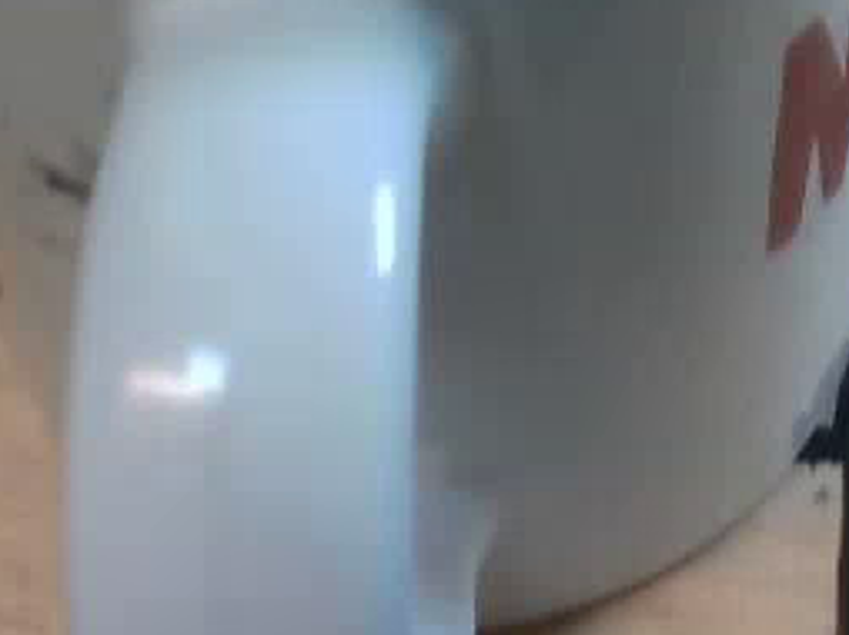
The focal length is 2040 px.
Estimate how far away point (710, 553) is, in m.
0.175
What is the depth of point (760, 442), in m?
0.168
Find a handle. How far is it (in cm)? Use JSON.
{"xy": [269, 559], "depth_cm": 9.1}
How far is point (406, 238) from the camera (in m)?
0.099
